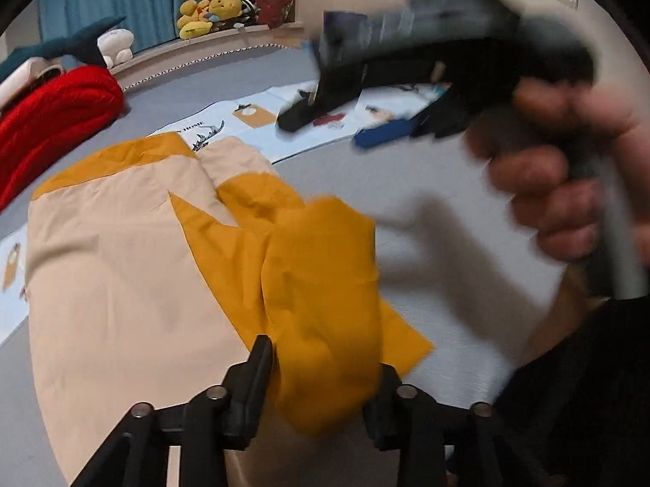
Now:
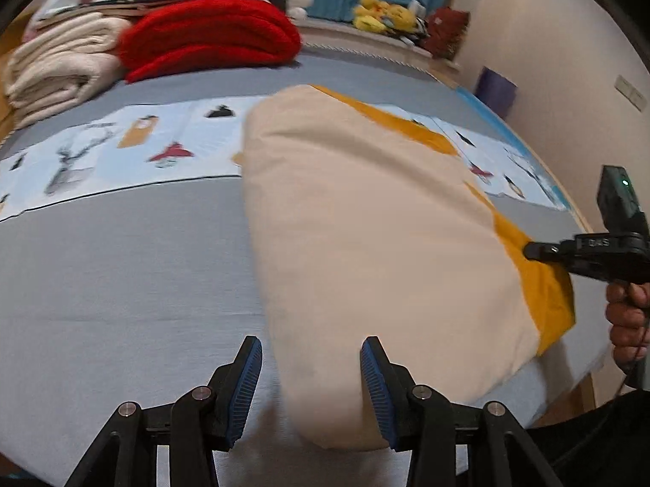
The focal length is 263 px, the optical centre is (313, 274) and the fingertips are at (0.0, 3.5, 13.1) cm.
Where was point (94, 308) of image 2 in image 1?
[33, 445]
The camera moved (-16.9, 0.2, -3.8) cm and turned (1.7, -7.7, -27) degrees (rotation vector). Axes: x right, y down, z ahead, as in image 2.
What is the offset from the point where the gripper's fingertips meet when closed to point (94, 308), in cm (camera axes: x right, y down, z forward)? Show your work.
In image 1: (33, 445)
Lens distortion: too large to triangulate
Depth ≈ 20.3 cm
Right of the camera ≈ -23.1 cm
Down from the camera ≈ 3.6 cm
From the fingertips = (right, down, depth) - fingertips = (-23.1, 3.6, 20.3) - (0.0, 3.5, 13.1) = (-23.1, 0.1, 7.2) cm
Is that point where the fingertips would close? no
